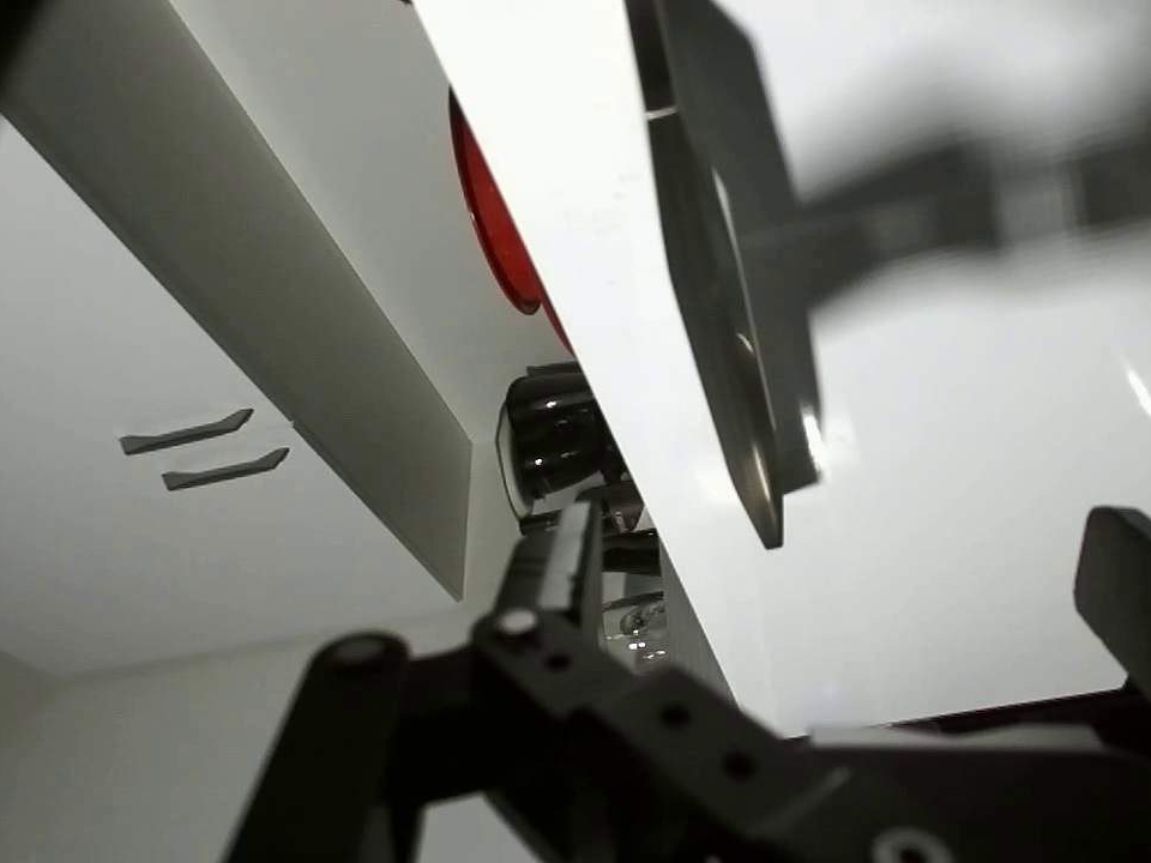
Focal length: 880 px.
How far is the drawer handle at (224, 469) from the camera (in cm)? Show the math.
Physical span ~ 15.6 cm
Opposite edges: (164, 483), (284, 457)
Span in the image = sqrt((284 - 164)**2 + (483 - 457)**2) = 123 px
Depth = focal length * physical span / span in the image = 880 * 15.6 / 123 = 111.6 cm
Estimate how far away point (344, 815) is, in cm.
8.2
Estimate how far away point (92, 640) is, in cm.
142.6
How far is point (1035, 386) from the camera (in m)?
0.26
